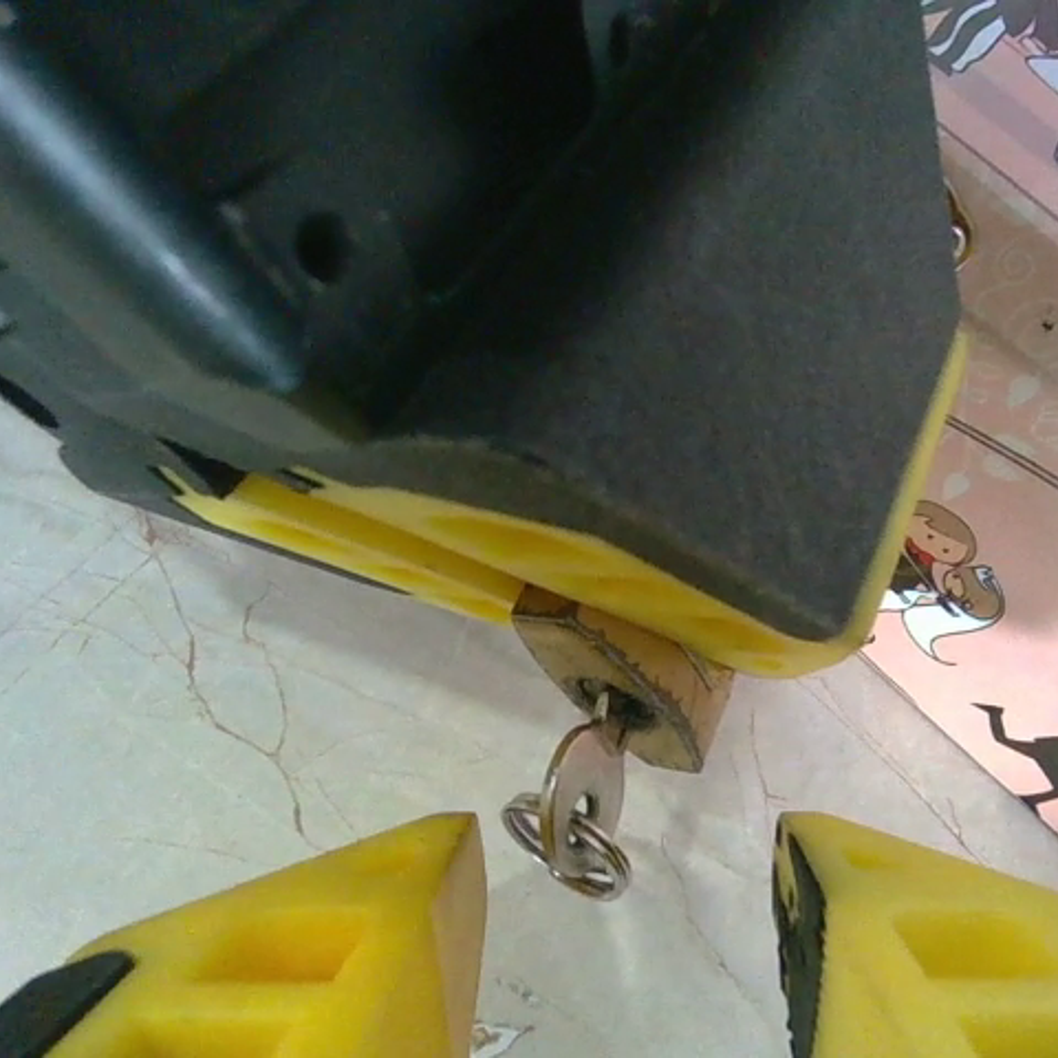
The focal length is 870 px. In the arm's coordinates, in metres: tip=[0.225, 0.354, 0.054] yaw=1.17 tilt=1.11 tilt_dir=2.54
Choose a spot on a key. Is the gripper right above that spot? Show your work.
Key: pixel (589, 776)
Where the gripper would land: (612, 870)
Error right in the image ≈ -0.006 m
Error up in the image ≈ 0.008 m
Image right, in the arm's axes = (cos(yaw), sin(yaw)) = (cos(1.17), sin(1.17)) = (0.390, 0.921)
Image up, in the arm's axes = (-sin(yaw), cos(yaw)) = (-0.921, 0.390)
Move = error right × image right + error up × image up = -0.006 × (0.390, 0.921) + 0.008 × (-0.921, 0.390) = (-0.010, -0.002) m
New position = tip + move = (0.225, 0.354) + (-0.010, -0.002) = (0.215, 0.352) m
Distance to move = √((-0.010)² + (-0.002)²) = 0.010 m
Lined up (within 0.02 m)? 0.010 < 0.02, so yes
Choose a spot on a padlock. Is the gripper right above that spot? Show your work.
Padlock: pixel (622, 679)
Where the gripper would land: (612, 870)
Error right in the image ≈ -0.007 m
Error up in the image ≈ 0.012 m
Image right, in the arm's axes = (cos(yaw), sin(yaw)) = (cos(1.17), sin(1.17)) = (0.390, 0.921)
Image up, in the arm's axes = (-sin(yaw), cos(yaw)) = (-0.921, 0.390)
Move = error right × image right + error up × image up = -0.007 × (0.390, 0.921) + 0.012 × (-0.921, 0.390) = (-0.014, -0.002) m
New position = tip + move = (0.225, 0.354) + (-0.014, -0.002) = (0.211, 0.352) m
Distance to move = √((-0.014)² + (-0.002)²) = 0.014 m
Lined up (within 0.02 m)? 0.014 < 0.02, so yes
